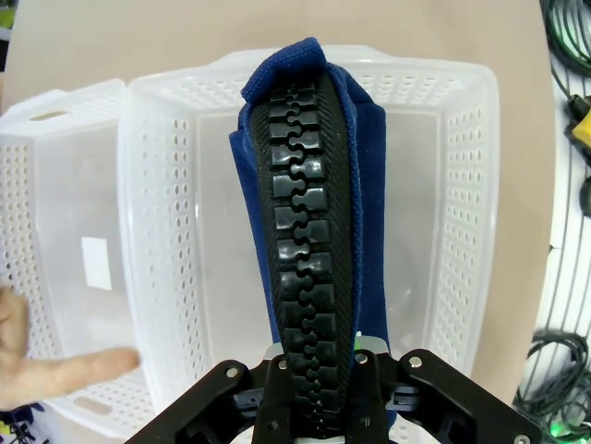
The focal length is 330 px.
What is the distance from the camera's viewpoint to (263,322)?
265mm

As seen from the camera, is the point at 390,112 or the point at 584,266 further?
the point at 584,266

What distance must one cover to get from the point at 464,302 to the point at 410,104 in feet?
0.447

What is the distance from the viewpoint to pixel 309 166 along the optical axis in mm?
68

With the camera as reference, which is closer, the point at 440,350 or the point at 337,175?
the point at 337,175

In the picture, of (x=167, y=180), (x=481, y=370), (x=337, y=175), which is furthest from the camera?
(x=481, y=370)

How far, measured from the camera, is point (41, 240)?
29.7cm

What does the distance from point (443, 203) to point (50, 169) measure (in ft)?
1.209

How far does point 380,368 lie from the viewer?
100 millimetres

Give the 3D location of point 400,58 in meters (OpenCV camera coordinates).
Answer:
(0.053, -0.086, 0.150)

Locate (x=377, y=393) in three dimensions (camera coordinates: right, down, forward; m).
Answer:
(0.023, 0.047, 0.085)

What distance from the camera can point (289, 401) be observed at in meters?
0.085

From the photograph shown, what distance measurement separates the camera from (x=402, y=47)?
0.214 m

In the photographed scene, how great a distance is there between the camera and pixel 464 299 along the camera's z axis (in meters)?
0.180

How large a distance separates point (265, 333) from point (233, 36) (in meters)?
0.242

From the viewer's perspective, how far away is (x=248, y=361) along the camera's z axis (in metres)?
0.275

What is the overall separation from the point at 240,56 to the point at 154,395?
235 mm
